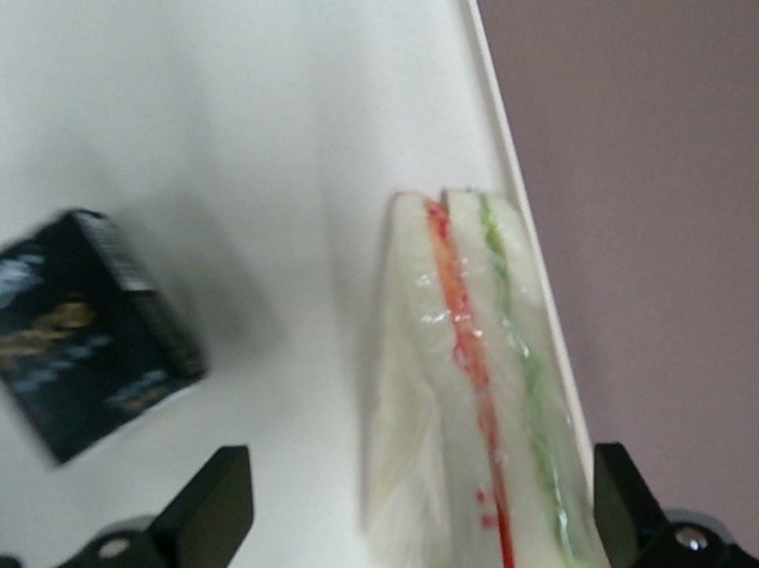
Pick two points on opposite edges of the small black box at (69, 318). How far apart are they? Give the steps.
Physical span ≈ 7.3 cm
Opposite edges: (20, 241), (133, 418)
Span in the image = sqrt((133 - 20)^2 + (418 - 241)^2) = 210 px
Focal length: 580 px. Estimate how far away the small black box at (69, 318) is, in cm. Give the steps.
Depth = focal length * physical span / span in the image = 580 * 7.3 / 210 = 20.2 cm
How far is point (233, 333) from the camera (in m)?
0.24
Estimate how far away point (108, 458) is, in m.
0.23
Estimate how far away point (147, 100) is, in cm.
23.7
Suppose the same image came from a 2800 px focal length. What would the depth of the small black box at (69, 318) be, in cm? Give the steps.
Depth = focal length * physical span / span in the image = 2800 * 7.3 / 210 = 97.3 cm
